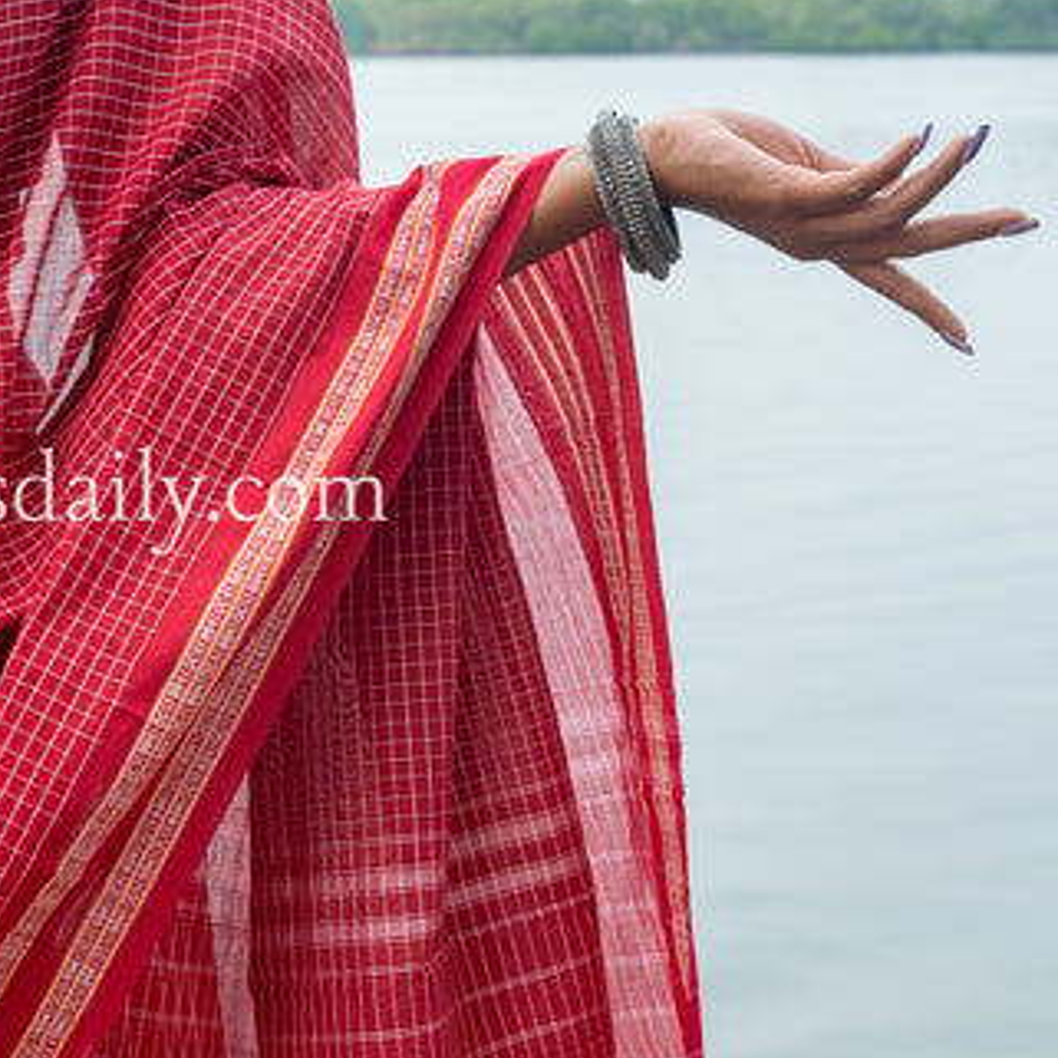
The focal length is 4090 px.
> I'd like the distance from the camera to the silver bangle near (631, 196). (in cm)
About 161.7 cm from the camera.
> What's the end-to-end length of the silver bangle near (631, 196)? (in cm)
Looks like 6.8 cm.
